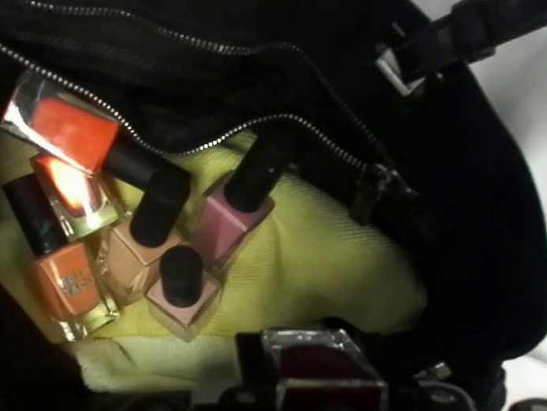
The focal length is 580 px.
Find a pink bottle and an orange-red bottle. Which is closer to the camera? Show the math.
Pink bottle: at (235, 209), depth: about 25.0 cm
Orange-red bottle: at (76, 300), depth: about 27.8 cm
Compare the depths: 25.0 < 27.8
Closer: pink bottle
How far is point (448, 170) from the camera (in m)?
0.204
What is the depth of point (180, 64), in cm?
22.1
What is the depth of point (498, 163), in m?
0.188
